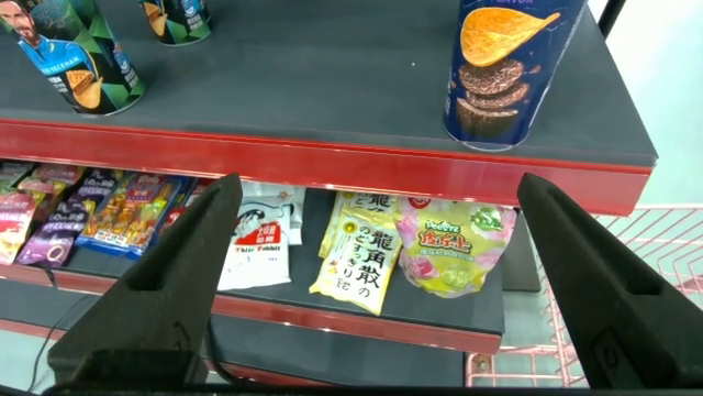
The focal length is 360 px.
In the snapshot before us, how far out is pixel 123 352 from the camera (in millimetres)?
64

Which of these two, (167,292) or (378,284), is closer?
(167,292)

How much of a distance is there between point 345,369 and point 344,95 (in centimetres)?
57.5

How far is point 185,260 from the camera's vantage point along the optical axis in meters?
0.086

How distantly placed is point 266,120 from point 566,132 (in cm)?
22.7

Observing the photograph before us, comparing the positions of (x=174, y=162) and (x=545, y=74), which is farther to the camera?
(x=174, y=162)

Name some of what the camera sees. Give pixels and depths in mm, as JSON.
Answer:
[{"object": "blue can", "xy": [500, 66], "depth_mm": 208}]

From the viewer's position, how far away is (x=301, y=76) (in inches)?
13.13

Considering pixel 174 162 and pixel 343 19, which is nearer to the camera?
pixel 174 162

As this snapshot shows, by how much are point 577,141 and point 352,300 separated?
1.420 feet

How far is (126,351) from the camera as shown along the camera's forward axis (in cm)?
6.4

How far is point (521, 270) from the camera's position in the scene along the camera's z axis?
39.67 inches

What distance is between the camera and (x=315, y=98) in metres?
0.308

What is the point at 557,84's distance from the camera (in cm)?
29.8

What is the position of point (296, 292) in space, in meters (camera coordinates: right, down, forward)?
(-0.095, 0.164, 0.625)

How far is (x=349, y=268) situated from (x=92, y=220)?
1.813 feet

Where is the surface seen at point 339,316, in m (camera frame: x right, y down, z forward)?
(-0.018, 0.200, 0.605)

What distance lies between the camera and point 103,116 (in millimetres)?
309
